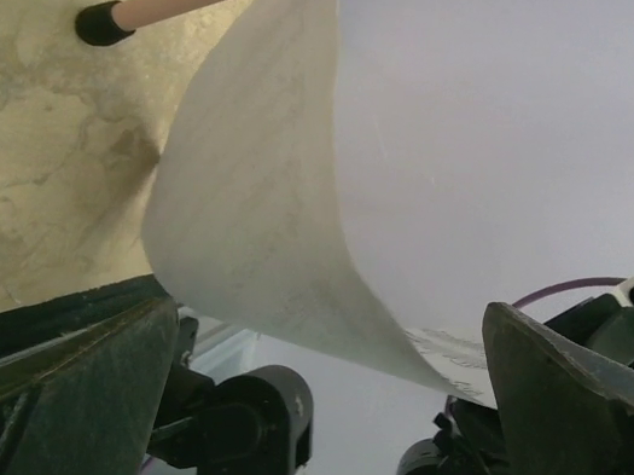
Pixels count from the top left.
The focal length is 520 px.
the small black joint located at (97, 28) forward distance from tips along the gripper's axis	161 mm
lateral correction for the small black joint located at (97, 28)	left
